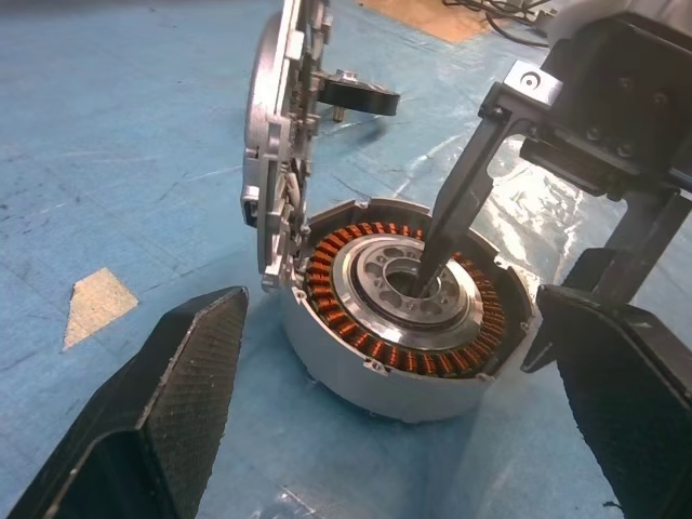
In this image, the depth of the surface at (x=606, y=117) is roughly 0.120 meters.
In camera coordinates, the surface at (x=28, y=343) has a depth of 0.141 meters.
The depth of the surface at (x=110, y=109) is 0.261 meters.
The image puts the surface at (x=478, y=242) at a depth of 0.183 meters.
